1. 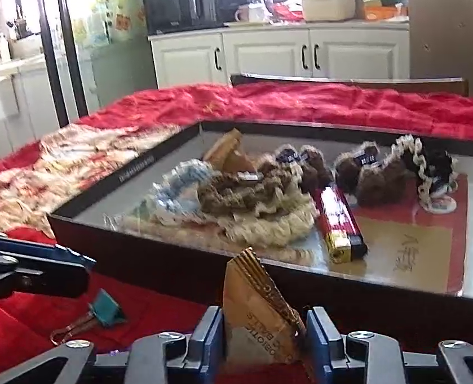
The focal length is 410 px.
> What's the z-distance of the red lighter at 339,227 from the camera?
10.7 in
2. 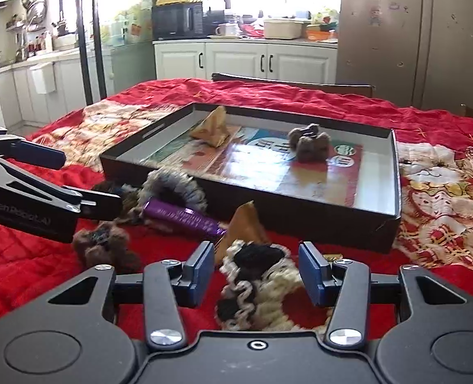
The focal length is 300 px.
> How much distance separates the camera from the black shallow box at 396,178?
11.0 in
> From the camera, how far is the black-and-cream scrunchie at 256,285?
7.0 in
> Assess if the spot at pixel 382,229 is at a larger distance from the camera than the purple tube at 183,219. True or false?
false
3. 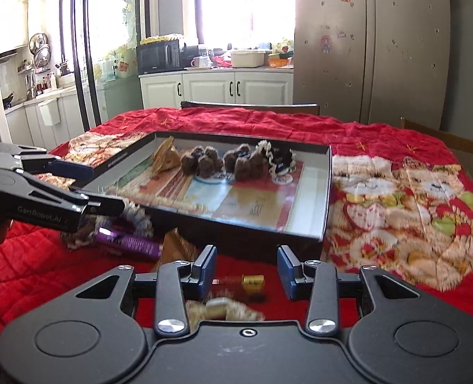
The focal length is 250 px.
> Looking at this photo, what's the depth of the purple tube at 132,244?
9.4 in
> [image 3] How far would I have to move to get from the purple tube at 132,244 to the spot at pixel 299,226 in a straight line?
6.8 in
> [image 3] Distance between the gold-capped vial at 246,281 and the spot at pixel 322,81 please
53.5 in
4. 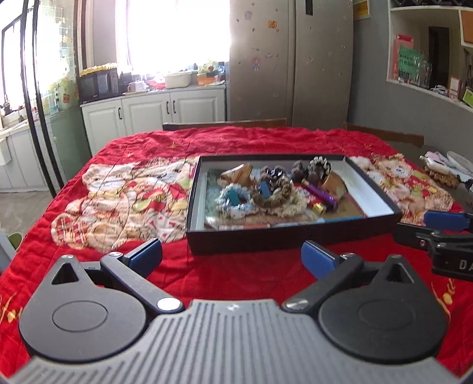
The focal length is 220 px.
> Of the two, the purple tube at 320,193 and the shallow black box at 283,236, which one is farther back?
the purple tube
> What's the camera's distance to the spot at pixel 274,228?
10.0 in
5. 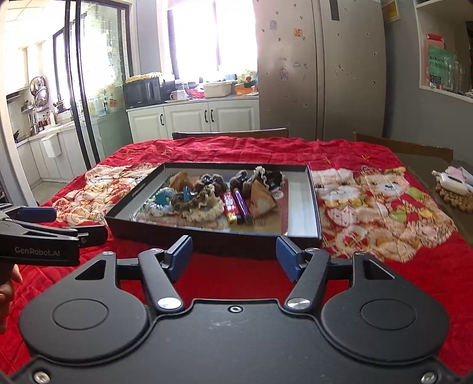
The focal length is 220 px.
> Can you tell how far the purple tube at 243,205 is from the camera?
13.5 in
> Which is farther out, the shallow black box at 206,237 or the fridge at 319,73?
the fridge
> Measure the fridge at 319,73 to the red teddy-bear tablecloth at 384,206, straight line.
47.9 in
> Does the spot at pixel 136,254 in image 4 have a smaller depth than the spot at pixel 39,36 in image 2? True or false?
true
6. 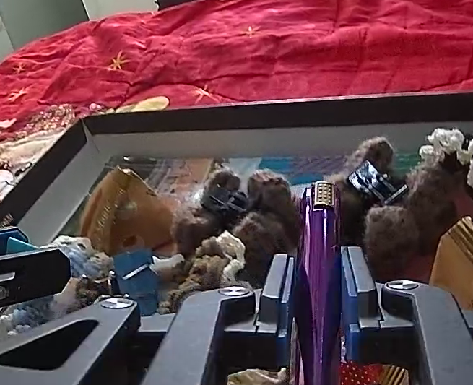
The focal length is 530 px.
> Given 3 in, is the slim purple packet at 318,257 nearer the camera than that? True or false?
false
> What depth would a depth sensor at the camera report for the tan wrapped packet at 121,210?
9.5 in
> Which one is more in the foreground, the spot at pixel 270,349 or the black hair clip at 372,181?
the spot at pixel 270,349
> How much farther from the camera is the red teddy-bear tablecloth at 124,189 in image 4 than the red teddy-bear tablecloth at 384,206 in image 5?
2.7 in
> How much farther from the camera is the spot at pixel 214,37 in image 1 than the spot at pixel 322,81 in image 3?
28.6 in
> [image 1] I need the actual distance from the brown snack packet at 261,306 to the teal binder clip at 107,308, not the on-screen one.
5.7 in
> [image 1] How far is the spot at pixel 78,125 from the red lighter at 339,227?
20.2 in
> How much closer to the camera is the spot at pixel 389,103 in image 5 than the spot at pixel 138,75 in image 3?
35.4 in
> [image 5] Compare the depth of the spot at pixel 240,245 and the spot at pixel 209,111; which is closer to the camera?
the spot at pixel 240,245
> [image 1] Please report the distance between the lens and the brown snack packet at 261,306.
5.3 in
